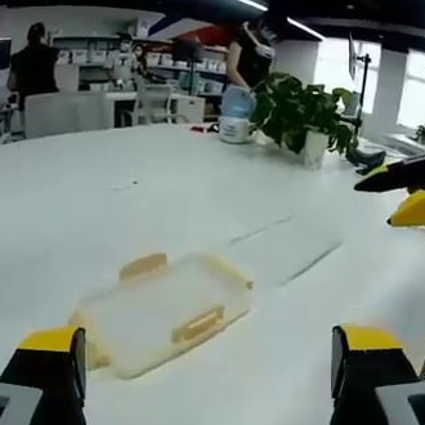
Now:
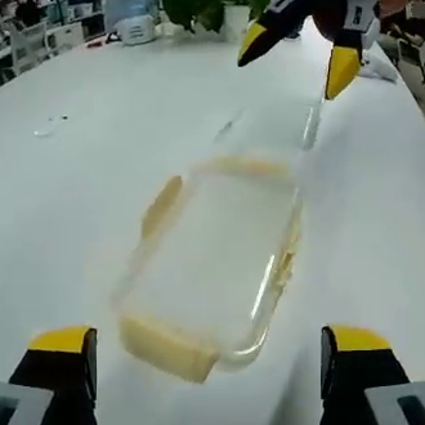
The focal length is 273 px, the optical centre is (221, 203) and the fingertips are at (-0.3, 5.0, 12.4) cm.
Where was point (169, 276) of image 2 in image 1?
[118, 310]
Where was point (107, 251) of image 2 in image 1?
[95, 278]
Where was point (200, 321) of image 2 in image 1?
[116, 342]
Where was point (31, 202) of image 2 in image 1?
[78, 227]
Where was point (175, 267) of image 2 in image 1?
[126, 307]
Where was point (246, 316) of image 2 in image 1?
[144, 355]
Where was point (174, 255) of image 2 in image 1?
[130, 301]
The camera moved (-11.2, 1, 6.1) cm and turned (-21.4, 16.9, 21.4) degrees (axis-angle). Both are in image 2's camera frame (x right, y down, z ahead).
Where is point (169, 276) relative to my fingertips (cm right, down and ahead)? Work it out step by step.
Match in image 1: (118, 310)
Lens distortion: noticeable, but triangulation still works here
Corrected for the turn = (118, 310) rotated by (21.4, -16.9, -21.4) degrees = (62, 258)
Parallax in x = 62 - 169 = -107 px
Pixels from centre = 62 - 221 = -159 px
Depth = (focal length * move right - pixels from centre * move ahead) / parallax = (273 * (-11.2) - (-159) * 6.1) / (-107) = (-3057.6 - (-969.9)) / (-107) = -2087.7 / (-107) = 19.5 cm
Right of the camera ~ -3.9 cm
Down from the camera ~ 5.4 cm
Offset = (right, down, depth) - fingertips = (-3.9, 5.4, 19.5) - (-0.3, 5.0, 12.4) = (-3.6, 0.4, 7.1) cm
If I closed now, would that point be between the fingertips? no
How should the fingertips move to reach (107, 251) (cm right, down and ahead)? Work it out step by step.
Match in image 1: (95, 278)
Lens distortion: noticeable, but triangulation still works here
Corrected for the turn = (95, 278) rotated by (21.4, -16.9, -21.4) degrees = (18, 241)
Parallax in x = 18 - 107 = -89 px
Pixels from centre = 18 - 221 = -203 px
Depth = (focal length * move right - pixels from centre * move ahead) / parallax = (273 * (-11.2) - (-203) * 6.1) / (-89) = (-3057.6 - (-1238.3)) / (-89) = -1819.3 / (-89) = 20.4 cm
Right of the camera ~ -9.2 cm
Down from the camera ~ 3.9 cm
Offset = (right, down, depth) - fingertips = (-9.2, 3.9, 20.4) - (-0.3, 5.0, 12.4) = (-8.9, -1.1, 8.0) cm
If I closed now, would that point be between the fingertips? no
